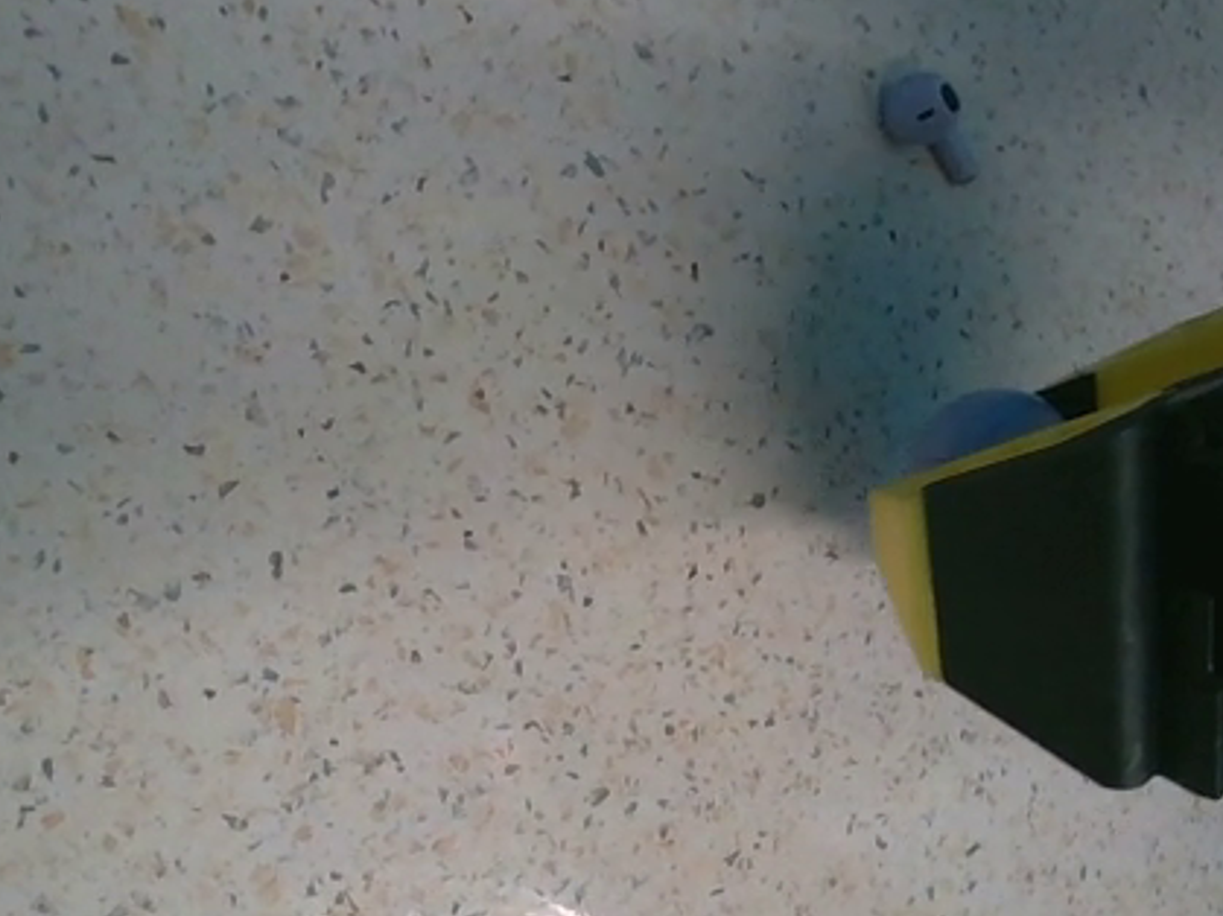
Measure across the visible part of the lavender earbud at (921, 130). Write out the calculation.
True size: about 1.4 cm
Edges: (891, 139), (959, 121)
Size in pixels = sqrt((959 - 891)^2 + (139 - 121)^2) = 70 px
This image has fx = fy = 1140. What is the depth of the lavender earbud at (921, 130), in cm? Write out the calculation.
Distance from the camera = focal length * true size / size in pixels = 1140 * 1.4 / 70 = 22.8 cm
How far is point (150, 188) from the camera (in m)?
0.170
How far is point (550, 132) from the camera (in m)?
0.207
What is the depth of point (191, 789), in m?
0.178
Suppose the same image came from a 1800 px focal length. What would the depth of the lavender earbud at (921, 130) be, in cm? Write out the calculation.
Distance from the camera = focal length * true size / size in pixels = 1800 * 1.4 / 70 = 36.0 cm
